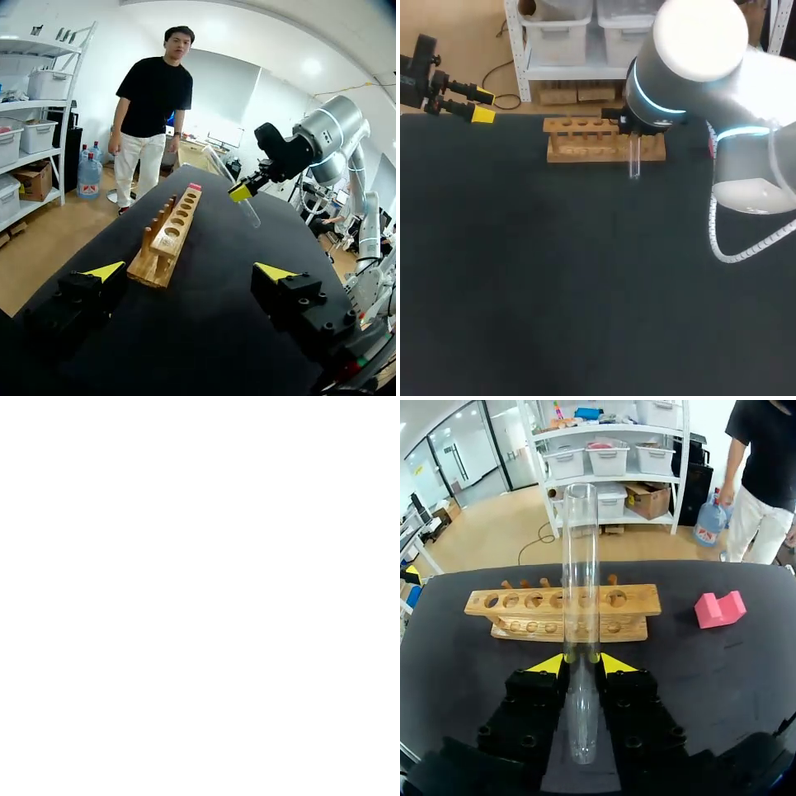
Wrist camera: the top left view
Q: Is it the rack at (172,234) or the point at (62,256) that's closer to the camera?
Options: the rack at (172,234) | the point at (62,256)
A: the rack at (172,234)
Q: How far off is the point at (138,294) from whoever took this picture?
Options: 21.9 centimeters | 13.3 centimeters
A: 21.9 centimeters
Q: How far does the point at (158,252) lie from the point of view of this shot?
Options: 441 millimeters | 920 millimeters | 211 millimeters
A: 211 millimeters
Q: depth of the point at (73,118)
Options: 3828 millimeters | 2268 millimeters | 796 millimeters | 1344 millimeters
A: 1344 millimeters
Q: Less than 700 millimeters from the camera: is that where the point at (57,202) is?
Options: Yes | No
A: No
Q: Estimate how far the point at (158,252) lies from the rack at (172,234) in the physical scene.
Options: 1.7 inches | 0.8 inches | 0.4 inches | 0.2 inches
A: 1.7 inches
